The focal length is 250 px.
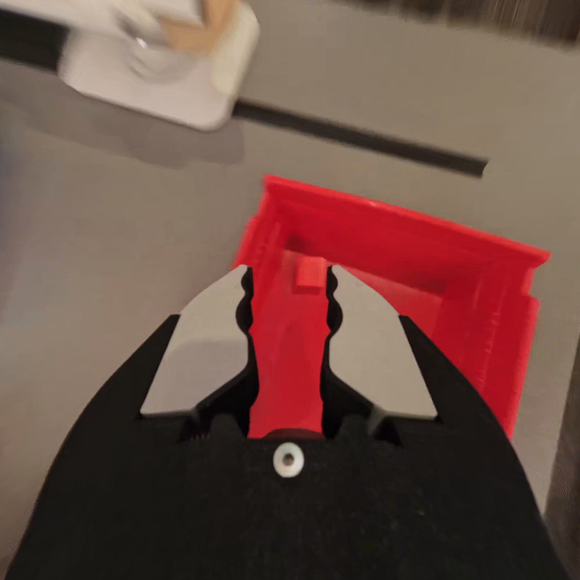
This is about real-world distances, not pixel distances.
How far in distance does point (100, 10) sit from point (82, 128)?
0.200m

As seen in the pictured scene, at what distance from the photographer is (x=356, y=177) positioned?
0.293 meters

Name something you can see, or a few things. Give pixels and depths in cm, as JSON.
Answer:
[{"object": "red bin", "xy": [397, 247], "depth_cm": 23.0}, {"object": "red block", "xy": [309, 276], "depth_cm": 25.5}]

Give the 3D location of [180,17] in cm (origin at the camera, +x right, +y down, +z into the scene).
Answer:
(-7.7, -19.3, 17.5)

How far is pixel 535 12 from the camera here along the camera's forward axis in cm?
100.6

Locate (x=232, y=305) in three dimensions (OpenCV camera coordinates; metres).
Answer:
(-0.022, 0.006, 0.096)

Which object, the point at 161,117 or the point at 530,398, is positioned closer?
the point at 530,398

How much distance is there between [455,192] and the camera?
283mm

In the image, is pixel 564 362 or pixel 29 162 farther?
pixel 29 162

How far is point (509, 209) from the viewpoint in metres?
0.278

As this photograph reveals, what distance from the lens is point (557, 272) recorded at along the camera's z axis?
268mm

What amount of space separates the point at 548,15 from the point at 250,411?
1.823 metres

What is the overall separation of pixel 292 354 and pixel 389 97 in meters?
0.327

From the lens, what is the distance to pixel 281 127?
0.996 ft

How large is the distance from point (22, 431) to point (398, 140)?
1.814ft

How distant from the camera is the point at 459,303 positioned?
0.243 meters

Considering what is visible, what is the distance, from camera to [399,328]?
8.7 centimetres
